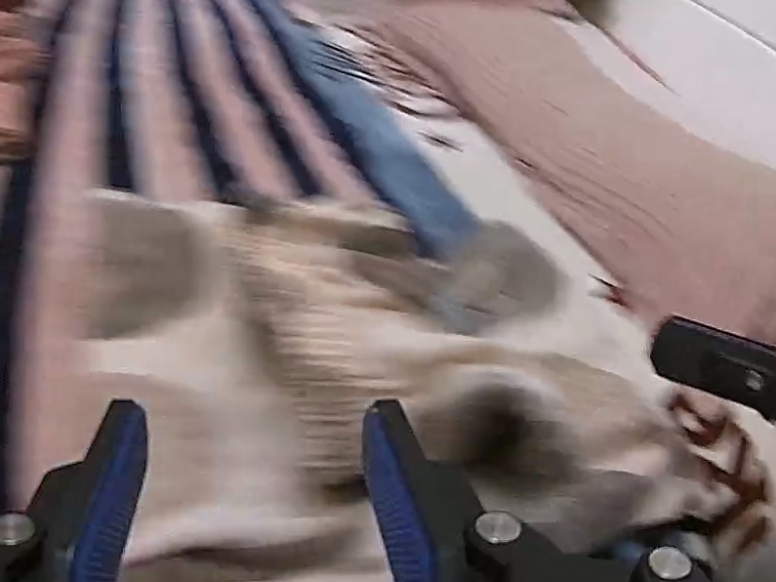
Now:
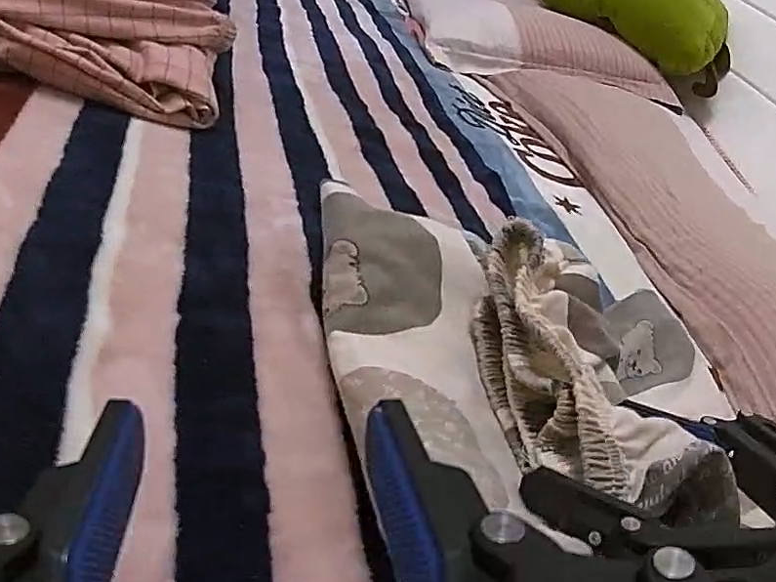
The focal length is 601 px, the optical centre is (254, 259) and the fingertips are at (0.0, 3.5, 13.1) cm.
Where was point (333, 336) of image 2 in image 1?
[83, 345]
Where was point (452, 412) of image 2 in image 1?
[184, 405]
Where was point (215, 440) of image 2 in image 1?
out of view
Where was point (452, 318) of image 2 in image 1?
[210, 303]
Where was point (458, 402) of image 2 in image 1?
[204, 392]
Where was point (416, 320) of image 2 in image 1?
[166, 314]
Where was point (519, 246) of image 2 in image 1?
[276, 217]
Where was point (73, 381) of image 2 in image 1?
out of view
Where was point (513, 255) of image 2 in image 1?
[271, 227]
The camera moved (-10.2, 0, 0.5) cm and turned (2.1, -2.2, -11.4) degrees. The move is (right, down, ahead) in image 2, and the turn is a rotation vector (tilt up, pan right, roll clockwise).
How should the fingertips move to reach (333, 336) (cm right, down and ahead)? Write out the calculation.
In image 1: (83, 345)
Lens distortion: small
With the camera's turn undone = (83, 345) rotated by (-2.1, 2.2, 11.4) degrees = (91, 333)
Disparity in x = 91 − 333 = -242 px
Pixels from centre = 91 − 254 = -163 px
Depth = (focal length × move right − pixels from centre × move ahead) ÷ disparity = (601 × (-10.2) − (-163) × 0.5) ÷ (-242) = (-6130.2 − (-81.5)) ÷ (-242) = -6048.7 ÷ (-242) = 25.0 cm
Right of the camera = (x − centre x) × depth ÷ focal length = (333 − 254) × 25.0 ÷ 601 = 3.3 cm
Down from the camera = (y − centre y) × depth ÷ focal length = (336 − 259) × 25.0 ÷ 601 = 3.2 cm
From the fingertips = (right, down, depth) − fingertips = (3.3, 3.2, 25.0) − (0.0, 3.5, 13.1) = (3.3, -0.3, 11.9) cm
Is that point where the fingertips would close? no
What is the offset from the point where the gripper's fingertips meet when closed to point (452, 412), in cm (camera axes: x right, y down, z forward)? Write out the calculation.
In image 1: (184, 405)
Lens distortion: large, but it mostly cancels out here
With the camera's turn undone = (184, 405) rotated by (-2.1, 2.2, 11.4) degrees = (177, 413)
Disparity in x = 177 − 452 = -275 px
Pixels from centre = 177 − 254 = -77 px
Depth = (focal length × move right − pixels from centre × move ahead) ÷ disparity = (601 × (-10.2) − (-77) × 0.5) ÷ (-275) = (-6130.2 − (-38.5)) ÷ (-275) = -6091.7 ÷ (-275) = 22.2 cm
Right of the camera ≈ 7.7 cm
Down from the camera ≈ 6.0 cm
From the fingertips = (right, down, depth) − fingertips = (7.7, 6.0, 22.2) − (0.0, 3.5, 13.1) = (7.7, 2.5, 9.1) cm
Is that point where the fingertips would close? no
